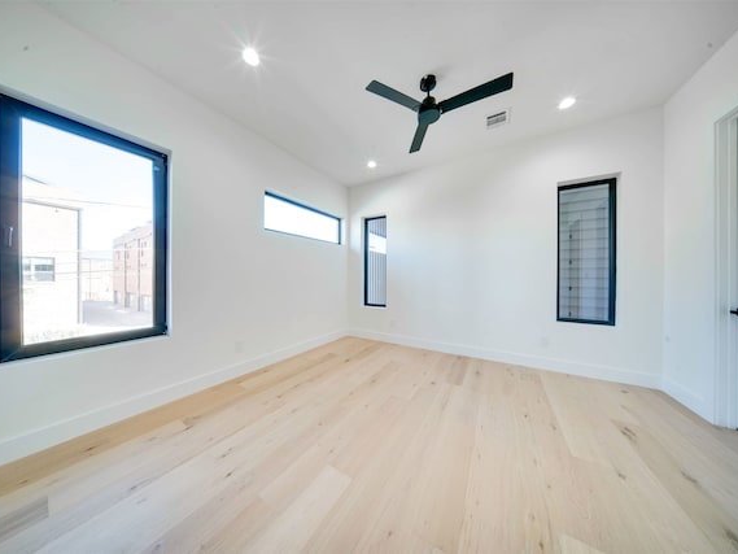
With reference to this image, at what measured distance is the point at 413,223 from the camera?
3882 mm

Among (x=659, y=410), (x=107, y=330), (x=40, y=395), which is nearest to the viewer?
(x=40, y=395)

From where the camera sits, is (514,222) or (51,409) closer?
(51,409)

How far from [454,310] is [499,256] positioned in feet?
3.09

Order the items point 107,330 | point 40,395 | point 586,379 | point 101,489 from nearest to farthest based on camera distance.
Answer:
point 101,489 < point 40,395 < point 107,330 < point 586,379

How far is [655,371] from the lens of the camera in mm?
2582

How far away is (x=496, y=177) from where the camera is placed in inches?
129

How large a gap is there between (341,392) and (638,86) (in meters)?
3.84

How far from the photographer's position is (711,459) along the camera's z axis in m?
1.61

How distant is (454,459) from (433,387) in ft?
3.17

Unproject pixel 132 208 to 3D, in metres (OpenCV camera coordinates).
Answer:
(-2.02, -0.58, 1.99)

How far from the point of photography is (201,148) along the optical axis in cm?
232

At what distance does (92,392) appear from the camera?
168 cm

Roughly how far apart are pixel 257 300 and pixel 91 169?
1.74 m

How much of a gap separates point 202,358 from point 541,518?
2.72 meters

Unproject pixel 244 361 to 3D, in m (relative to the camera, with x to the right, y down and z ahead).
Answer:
(-1.41, 0.95, 2.68)

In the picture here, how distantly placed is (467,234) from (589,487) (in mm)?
2733

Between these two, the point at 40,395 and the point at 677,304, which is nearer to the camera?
the point at 40,395

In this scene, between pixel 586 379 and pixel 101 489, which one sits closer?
pixel 101 489

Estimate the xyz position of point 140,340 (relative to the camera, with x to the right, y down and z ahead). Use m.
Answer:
(-1.89, 0.53, 1.93)

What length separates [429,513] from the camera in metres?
1.19

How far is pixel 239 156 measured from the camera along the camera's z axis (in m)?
2.64

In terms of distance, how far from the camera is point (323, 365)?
301 centimetres
